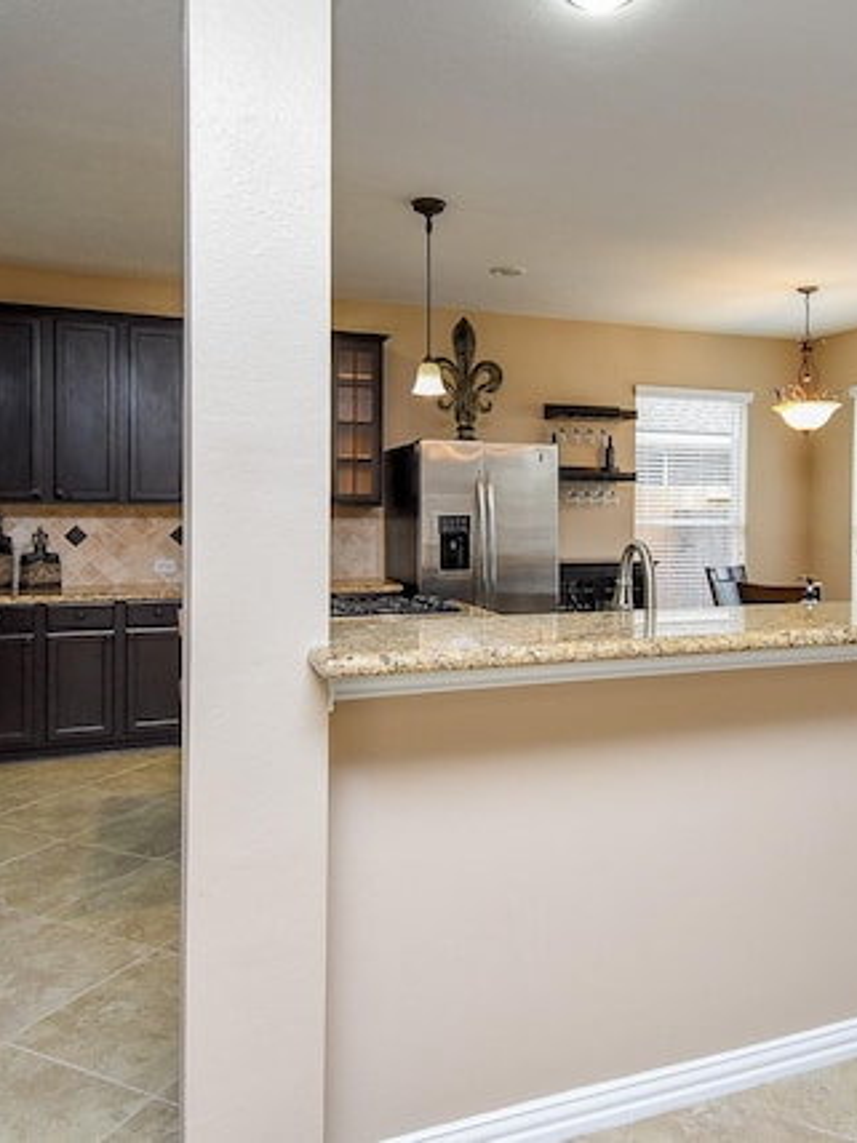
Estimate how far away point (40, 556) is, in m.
5.109
